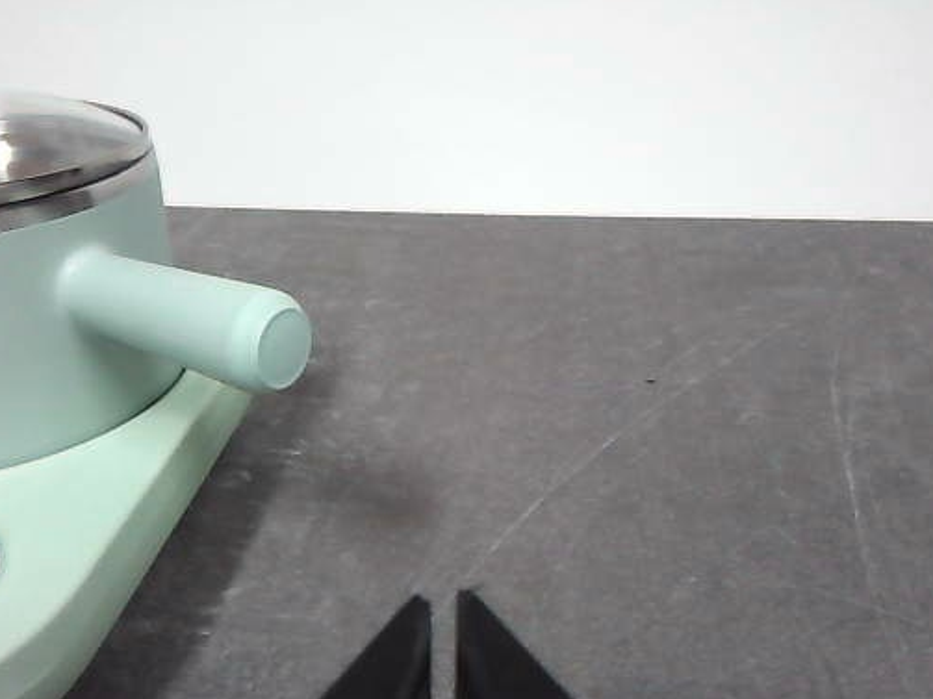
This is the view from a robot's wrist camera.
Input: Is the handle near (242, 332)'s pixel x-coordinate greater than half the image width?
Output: no
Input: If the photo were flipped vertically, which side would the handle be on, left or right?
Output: left
